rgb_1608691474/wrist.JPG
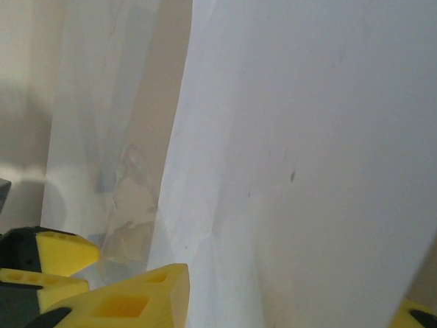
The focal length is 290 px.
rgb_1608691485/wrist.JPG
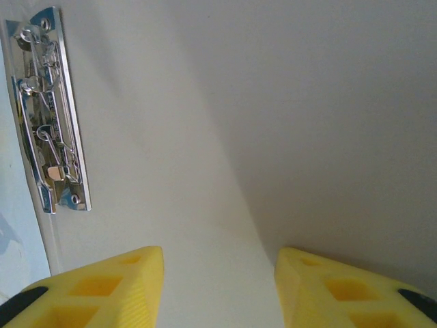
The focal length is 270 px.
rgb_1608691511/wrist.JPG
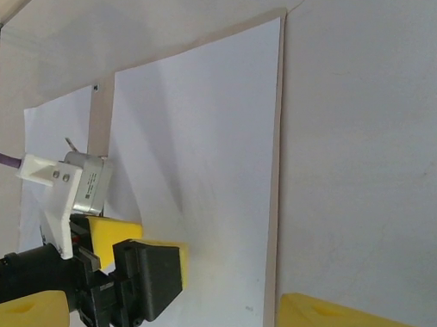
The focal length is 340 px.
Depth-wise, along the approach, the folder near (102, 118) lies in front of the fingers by 13.9 inches.
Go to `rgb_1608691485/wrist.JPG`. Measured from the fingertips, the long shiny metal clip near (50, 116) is 4.6 inches away.
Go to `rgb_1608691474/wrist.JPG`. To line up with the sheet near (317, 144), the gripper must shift right.
